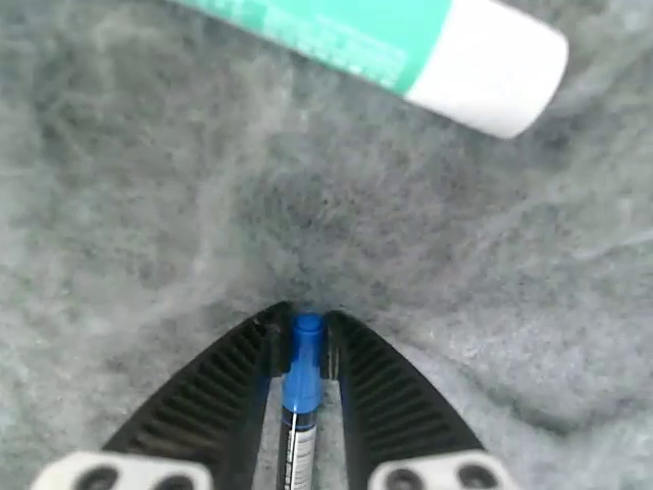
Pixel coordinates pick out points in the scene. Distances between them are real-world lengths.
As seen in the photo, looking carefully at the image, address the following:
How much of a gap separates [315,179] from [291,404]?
2.39 inches

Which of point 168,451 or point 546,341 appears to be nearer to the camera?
point 168,451

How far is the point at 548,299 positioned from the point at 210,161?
87 mm

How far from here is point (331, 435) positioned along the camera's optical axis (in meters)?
0.13

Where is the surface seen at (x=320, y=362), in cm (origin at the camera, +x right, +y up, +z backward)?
(-0.4, -3.0, -12.0)

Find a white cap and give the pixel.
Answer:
(492, 69)

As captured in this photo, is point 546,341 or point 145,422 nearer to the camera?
point 145,422

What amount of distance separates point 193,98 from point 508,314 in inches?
3.54

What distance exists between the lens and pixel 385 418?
0.301 ft

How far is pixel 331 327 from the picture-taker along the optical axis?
11.4cm

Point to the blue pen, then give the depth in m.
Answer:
(302, 363), 0.119 m

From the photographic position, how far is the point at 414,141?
0.320ft

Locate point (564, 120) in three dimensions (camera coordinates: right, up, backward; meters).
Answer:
(0.047, 0.026, -0.096)

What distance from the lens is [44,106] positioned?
94 mm

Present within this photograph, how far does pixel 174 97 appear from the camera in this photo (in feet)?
0.31

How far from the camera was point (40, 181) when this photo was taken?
101mm

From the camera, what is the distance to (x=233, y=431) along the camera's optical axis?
8.8cm
